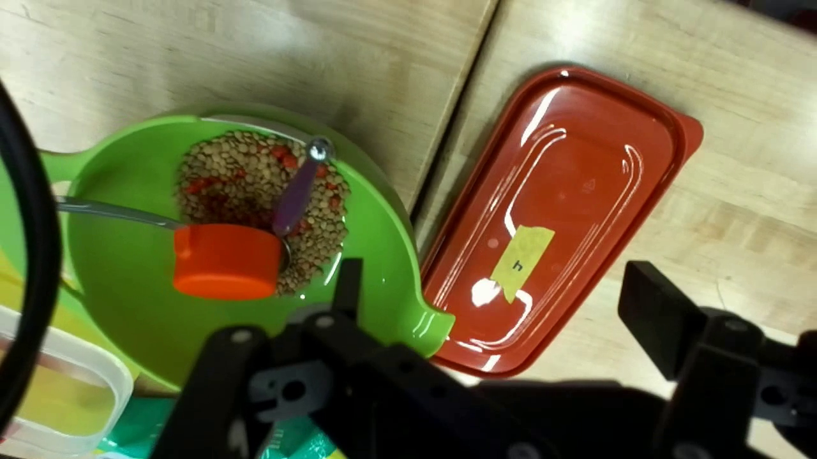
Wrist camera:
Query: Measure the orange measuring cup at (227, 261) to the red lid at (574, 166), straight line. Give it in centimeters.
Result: Approximately 21.9cm.
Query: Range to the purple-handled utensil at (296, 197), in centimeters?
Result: Estimated at 25.1cm.
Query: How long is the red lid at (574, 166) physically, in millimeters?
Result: Best guess, 208mm.
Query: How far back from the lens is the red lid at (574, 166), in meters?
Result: Depth: 0.293m.
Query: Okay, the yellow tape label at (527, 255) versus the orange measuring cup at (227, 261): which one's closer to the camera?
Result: The orange measuring cup sits closer.
